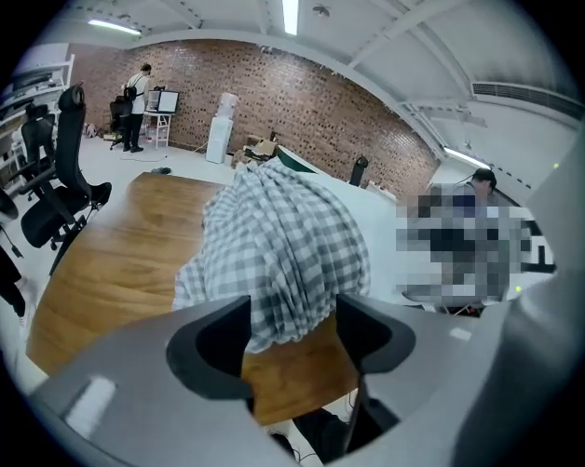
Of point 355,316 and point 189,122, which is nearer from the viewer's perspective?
point 355,316

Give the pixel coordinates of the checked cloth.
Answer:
(281,246)

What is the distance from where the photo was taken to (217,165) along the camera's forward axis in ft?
7.727

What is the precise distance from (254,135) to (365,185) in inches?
114.00

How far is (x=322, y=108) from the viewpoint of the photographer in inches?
87.89

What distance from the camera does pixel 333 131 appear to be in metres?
2.526

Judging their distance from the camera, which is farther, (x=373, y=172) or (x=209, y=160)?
(x=373, y=172)

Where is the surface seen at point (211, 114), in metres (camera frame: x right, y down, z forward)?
(-1.634, -2.386, 2.121)

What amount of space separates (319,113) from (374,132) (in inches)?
53.13

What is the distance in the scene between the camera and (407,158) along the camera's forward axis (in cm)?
288.1

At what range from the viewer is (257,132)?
2.461m

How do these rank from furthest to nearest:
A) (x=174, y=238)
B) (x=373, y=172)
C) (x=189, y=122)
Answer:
(x=373, y=172) > (x=189, y=122) > (x=174, y=238)

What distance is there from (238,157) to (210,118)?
1131 mm

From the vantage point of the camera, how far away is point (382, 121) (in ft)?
7.719

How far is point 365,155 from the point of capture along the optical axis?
112.61 inches

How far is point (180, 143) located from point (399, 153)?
5.209 metres

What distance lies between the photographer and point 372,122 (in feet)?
7.820

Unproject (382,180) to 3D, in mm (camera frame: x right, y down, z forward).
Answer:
(2389, -1429, 3253)
